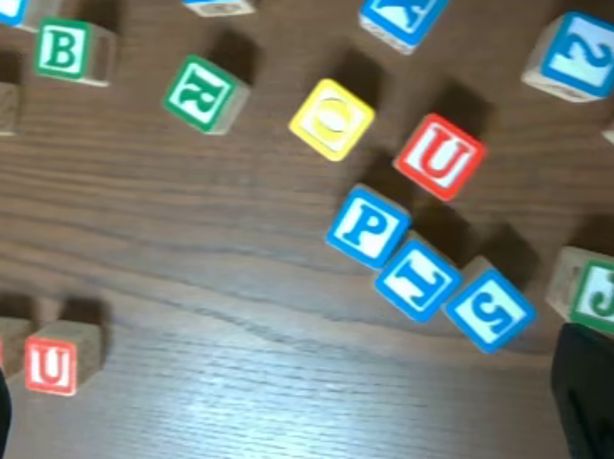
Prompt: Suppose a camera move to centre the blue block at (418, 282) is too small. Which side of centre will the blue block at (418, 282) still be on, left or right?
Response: right

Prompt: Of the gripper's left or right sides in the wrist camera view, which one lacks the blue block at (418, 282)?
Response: left

